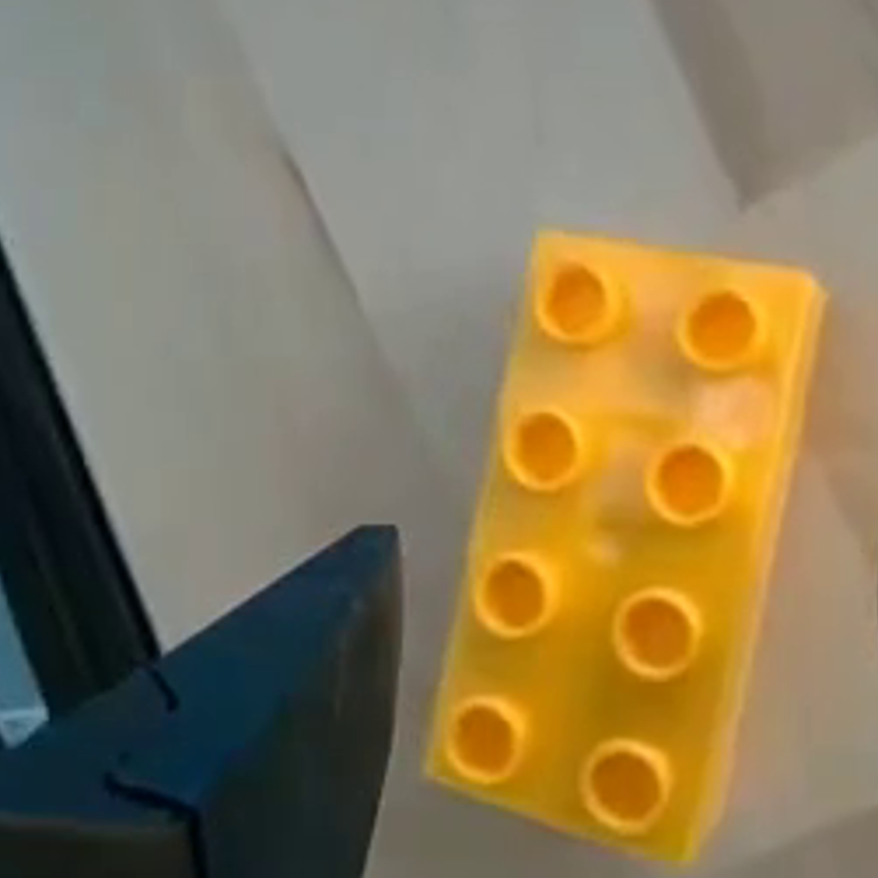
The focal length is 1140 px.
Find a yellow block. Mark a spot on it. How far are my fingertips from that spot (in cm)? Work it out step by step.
Where the fingertips would meet: at (656, 565), depth ≈ 10.9 cm
Yellow block: at (627, 543), depth ≈ 11.8 cm
Ahead = object depth - fingertip depth = 11.8 - 10.9 = 0.9 cm
Right of the fingertips ≈ -0.2 cm
Down from the fingertips ≈ -0.1 cm
Total distance = √(ahead² + right² + down²) = √(0.9² + (-0.2)² + (-0.1)²) = 0.9 cm
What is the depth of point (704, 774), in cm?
11.5
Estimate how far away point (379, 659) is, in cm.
9.4
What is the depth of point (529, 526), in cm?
12.1
